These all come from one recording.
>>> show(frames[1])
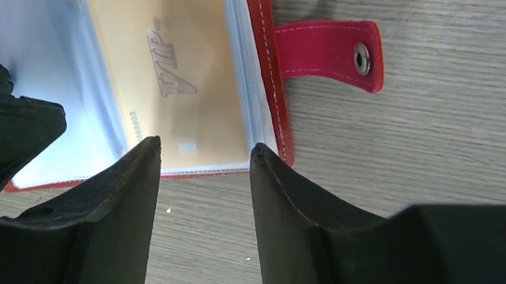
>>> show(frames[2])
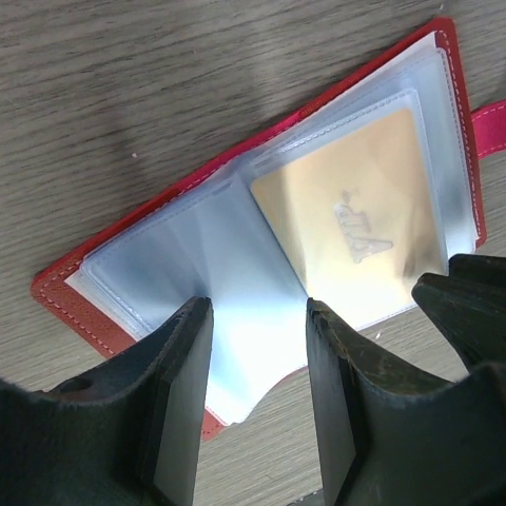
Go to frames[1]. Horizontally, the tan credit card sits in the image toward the left.
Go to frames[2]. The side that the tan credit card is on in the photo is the right.
